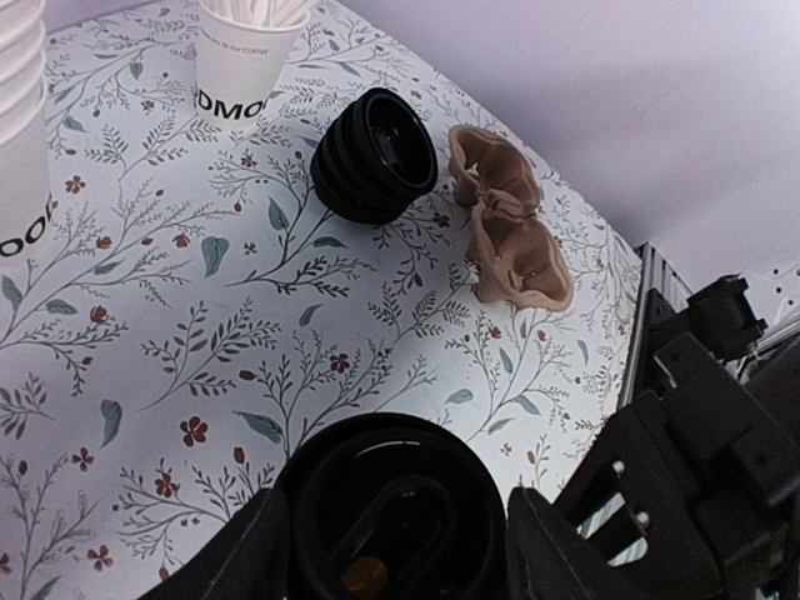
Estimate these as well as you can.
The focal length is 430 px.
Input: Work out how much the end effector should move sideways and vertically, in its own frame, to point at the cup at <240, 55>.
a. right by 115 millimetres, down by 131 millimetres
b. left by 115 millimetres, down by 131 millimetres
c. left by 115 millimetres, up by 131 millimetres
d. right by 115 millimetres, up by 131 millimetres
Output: c
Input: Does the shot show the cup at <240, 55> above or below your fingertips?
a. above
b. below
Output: a
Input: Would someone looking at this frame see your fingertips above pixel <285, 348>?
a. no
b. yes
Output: a
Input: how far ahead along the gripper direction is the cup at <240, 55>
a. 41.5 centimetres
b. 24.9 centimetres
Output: b
